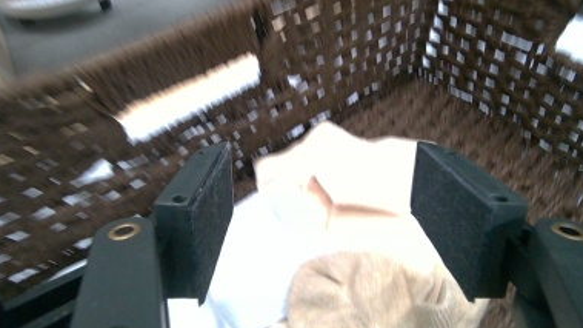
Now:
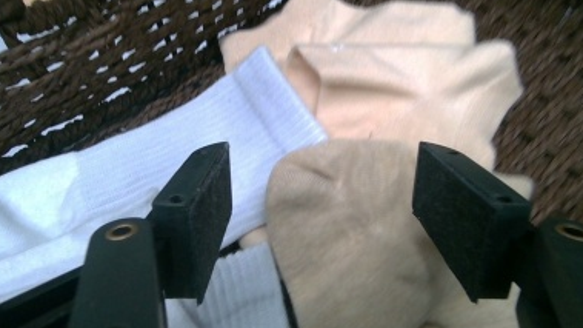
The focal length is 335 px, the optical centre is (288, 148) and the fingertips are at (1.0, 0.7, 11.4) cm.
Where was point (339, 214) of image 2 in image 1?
[345, 313]
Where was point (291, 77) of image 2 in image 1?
[309, 198]
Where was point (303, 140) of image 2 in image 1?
[318, 251]
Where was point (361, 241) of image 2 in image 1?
out of view
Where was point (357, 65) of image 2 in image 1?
[362, 189]
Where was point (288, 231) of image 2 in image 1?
[304, 325]
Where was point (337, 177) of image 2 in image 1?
[344, 282]
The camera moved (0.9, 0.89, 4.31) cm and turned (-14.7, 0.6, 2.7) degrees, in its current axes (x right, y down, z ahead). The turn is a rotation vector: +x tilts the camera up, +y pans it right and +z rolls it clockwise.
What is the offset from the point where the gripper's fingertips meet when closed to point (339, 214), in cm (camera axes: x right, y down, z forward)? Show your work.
Same point in image 1: (345, 313)
Lens distortion: small
With the camera's turn undone = (345, 313) rotated by (14.7, -0.6, -2.7) degrees = (342, 214)
Shift in x = 342 − 339 = 3 px, too small to triangulate
Estimated depth ≈ 11.9 cm
Right of the camera = (x − centre x) × depth / focal length = (339 − 288) × 11.9 / 335 = 1.8 cm
Down from the camera = (y − centre y) × depth / focal length = (214 − 148) × 11.9 / 335 = 2.3 cm
From the fingertips = (right, down, depth) − fingertips = (1.8, 2.3, 11.9) − (1.0, 0.7, 11.4) = (0.8, 1.6, 0.5) cm
Between the fingers? maybe
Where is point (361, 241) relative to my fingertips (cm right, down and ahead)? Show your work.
Same point in image 1: out of view, so can't triangulate
Estimated depth ≈ 11.3 cm
Right of the camera = (x − centre x) × depth / focal length = (361 − 288) × 11.3 / 335 = 2.5 cm
Down from the camera = (y − centre y) × depth / focal length = (241 − 148) × 11.3 / 335 = 3.1 cm
From the fingertips = (right, down, depth) − fingertips = (2.5, 3.1, 11.3) − (1.0, 0.7, 11.4) = (1.5, 2.4, -0.1) cm
Between the fingers? no
